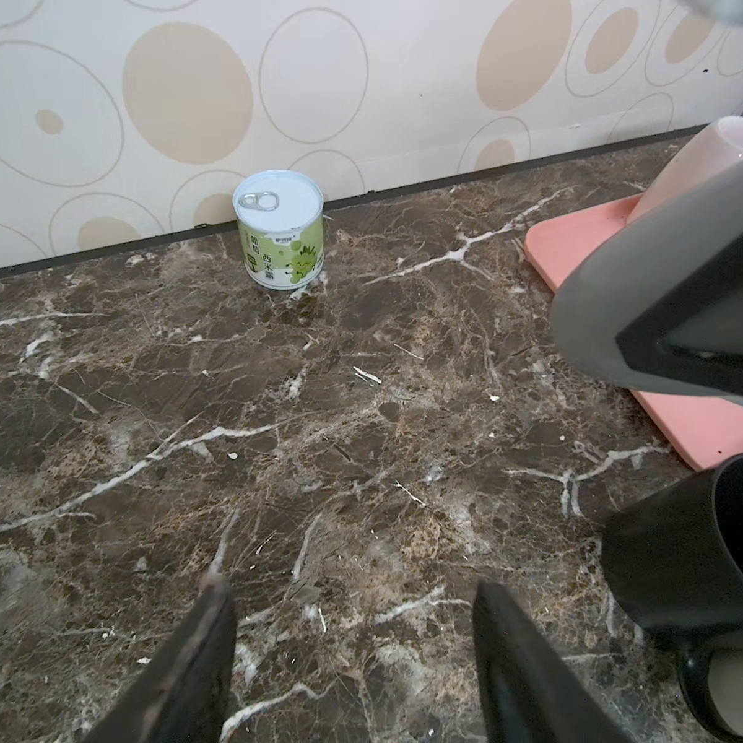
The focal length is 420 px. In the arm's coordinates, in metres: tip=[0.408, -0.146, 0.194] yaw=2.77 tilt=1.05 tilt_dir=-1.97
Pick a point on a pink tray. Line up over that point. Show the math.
Pink tray: at (712, 429)
Spot straight below the gripper: (340, 646)
Gap right in the picture ≈ 0.291 m
Gap up in the picture ≈ 0.132 m
Picture right, in the arm's axes = (cos(yaw), sin(yaw)) = (cos(2.77), sin(2.77)) = (-0.932, 0.363)
Picture up, in the arm's axes = (-sin(yaw), cos(yaw)) = (-0.363, -0.932)
Move = gap right × picture right + gap up × picture up = 0.291 × (-0.932, 0.363) + 0.132 × (-0.363, -0.932) = (-0.319, -0.017) m
New position = tip + move = (0.408, -0.146) + (-0.319, -0.017) = (0.089, -0.163) m
Distance to move = √((-0.319)² + (-0.017)²) = 0.319 m
Already lined up (within 0.02 m)? 0.319 ≥ 0.02, so no
